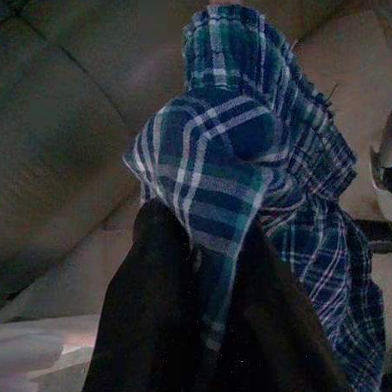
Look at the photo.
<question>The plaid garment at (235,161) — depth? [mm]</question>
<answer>66 mm</answer>
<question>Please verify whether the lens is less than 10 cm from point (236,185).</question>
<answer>yep</answer>
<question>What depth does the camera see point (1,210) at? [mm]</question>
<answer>619 mm</answer>
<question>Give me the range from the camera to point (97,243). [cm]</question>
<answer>94.6 cm</answer>
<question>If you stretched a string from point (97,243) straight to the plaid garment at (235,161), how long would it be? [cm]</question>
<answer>93.4 cm</answer>
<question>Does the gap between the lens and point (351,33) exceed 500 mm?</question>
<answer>yep</answer>
